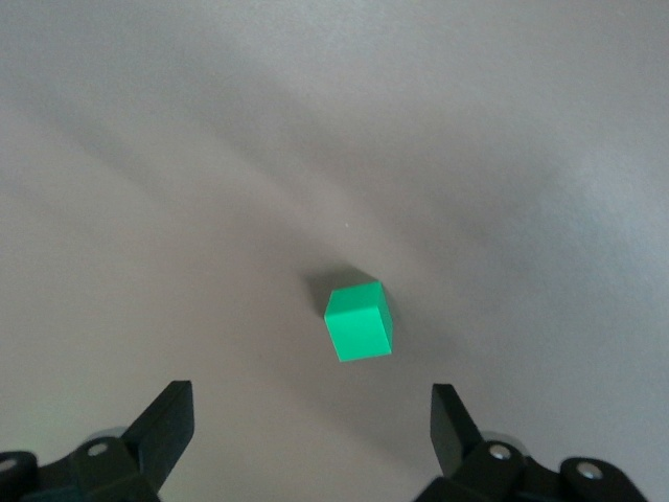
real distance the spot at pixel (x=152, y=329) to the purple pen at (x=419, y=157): Purple pen not visible.
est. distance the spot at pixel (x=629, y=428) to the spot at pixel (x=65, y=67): 17.0 in.
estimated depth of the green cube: 9.5 in.
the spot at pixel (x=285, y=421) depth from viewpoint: 12.8 in.
